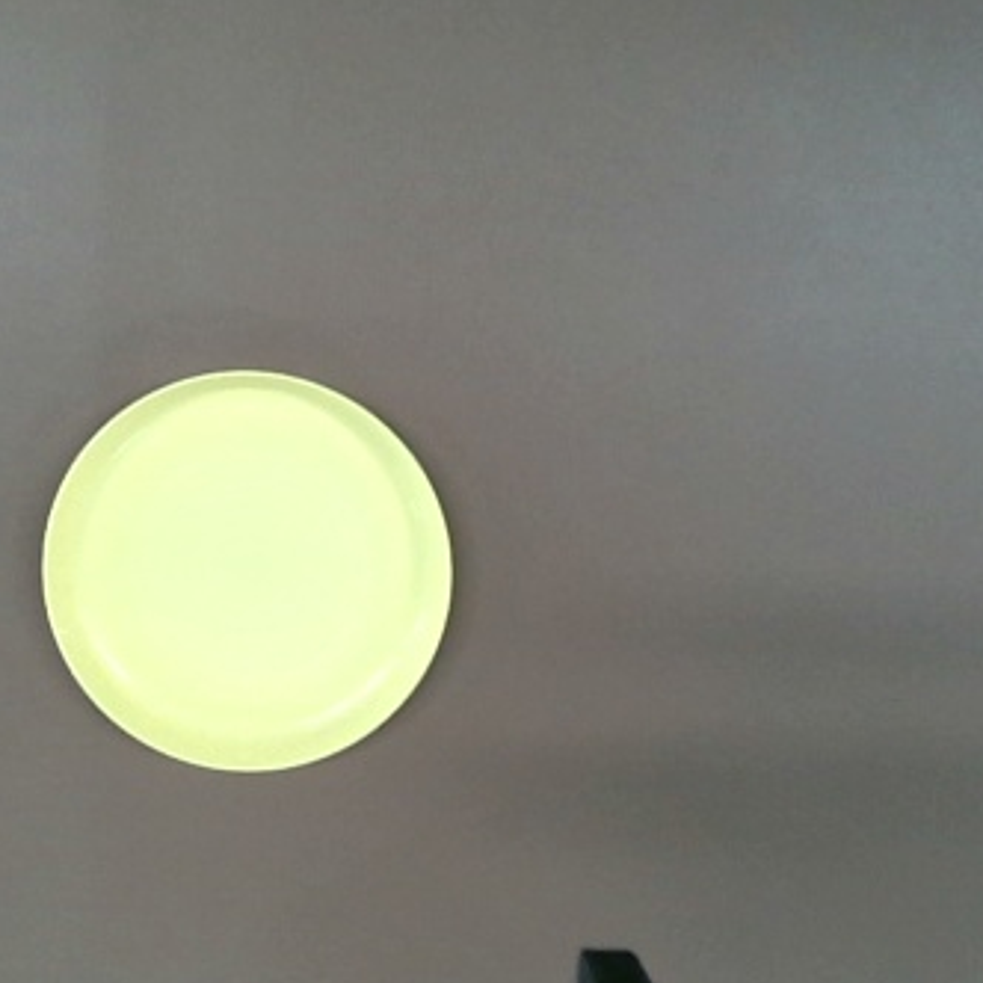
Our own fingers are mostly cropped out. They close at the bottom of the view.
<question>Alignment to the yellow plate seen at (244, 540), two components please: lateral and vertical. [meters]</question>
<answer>0.024 left and 0.027 up</answer>
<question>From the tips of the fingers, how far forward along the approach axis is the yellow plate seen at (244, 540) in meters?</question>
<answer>0.366</answer>
